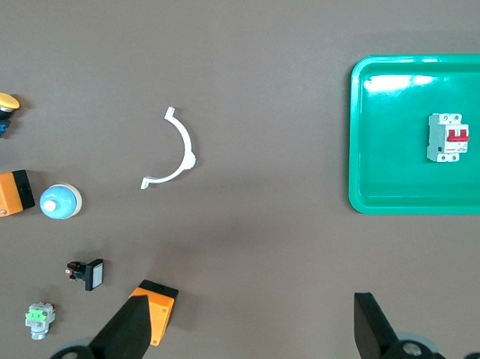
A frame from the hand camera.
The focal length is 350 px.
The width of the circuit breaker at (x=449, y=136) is 2.4in.
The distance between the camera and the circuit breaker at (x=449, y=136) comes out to 20.9in.
